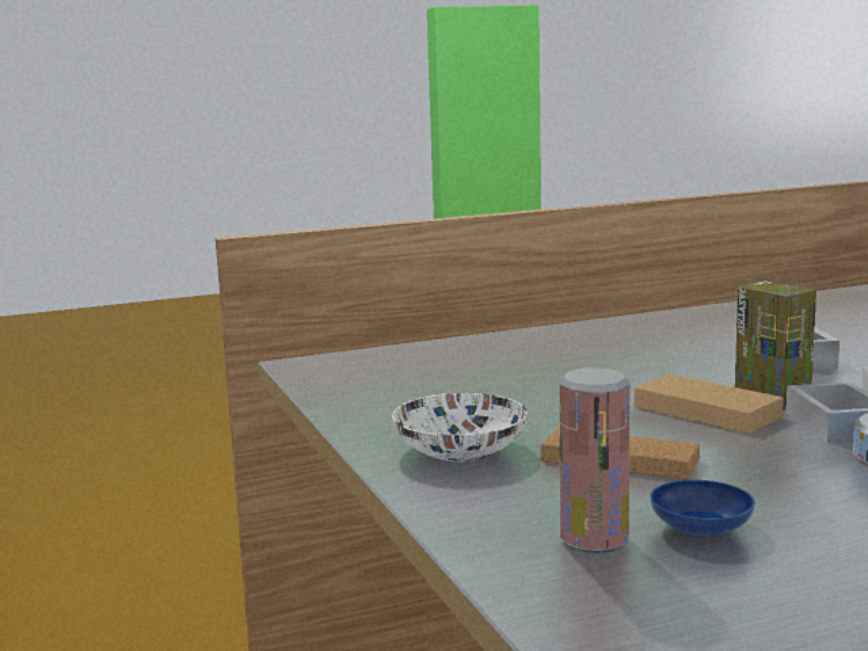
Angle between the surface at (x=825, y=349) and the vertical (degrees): 1 deg
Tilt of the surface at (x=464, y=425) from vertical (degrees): 54 deg
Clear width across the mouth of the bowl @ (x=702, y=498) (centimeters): 7.7 cm
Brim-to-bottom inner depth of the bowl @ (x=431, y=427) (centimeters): 3.5 cm
